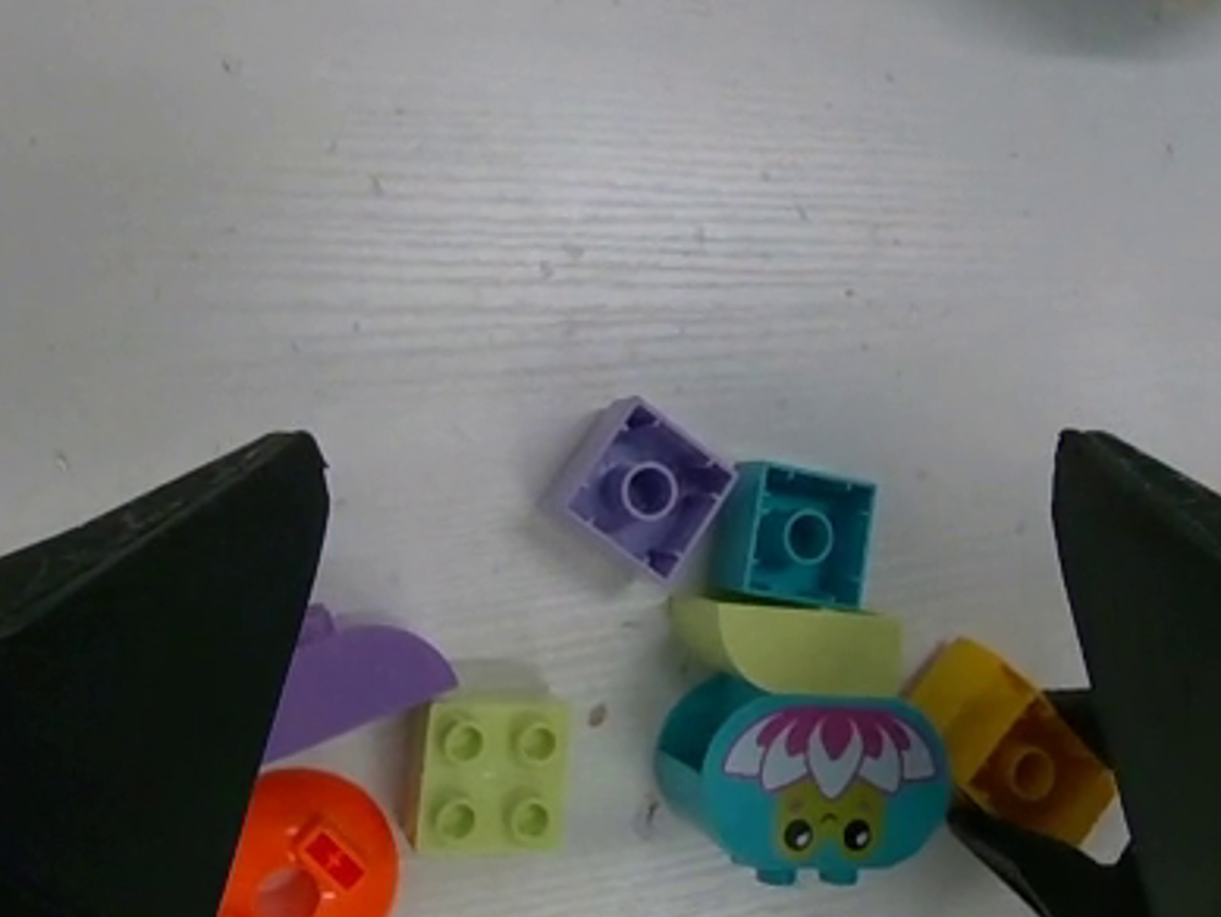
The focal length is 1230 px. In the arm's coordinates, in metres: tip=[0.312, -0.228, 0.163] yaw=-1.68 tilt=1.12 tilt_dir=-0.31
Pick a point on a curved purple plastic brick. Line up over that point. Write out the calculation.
Curved purple plastic brick: at (353, 676)
Spot straight below the gripper: (454, 508)
Offset right in the image ≈ -0.024 m
Offset up in the image ≈ -0.035 m
Image right, in the arm's axes = (cos(yaw), sin(yaw)) = (cos(-1.68), sin(-1.68)) = (-0.109, -0.994)
Image up, in the arm's axes = (-sin(yaw), cos(yaw)) = (0.994, -0.109)
Move = offset right × image right + offset up × image up = -0.024 × (-0.109, -0.994) + (-0.035) × (0.994, -0.109) = (-0.032, 0.028) m
New position = tip + move = (0.312, -0.228) + (-0.032, 0.028) = (0.280, -0.200) m
Distance to move = √((-0.032)² + 0.028²) = 0.043 m
Lined up already (within 0.02 m)? 0.043 ≥ 0.02, so no
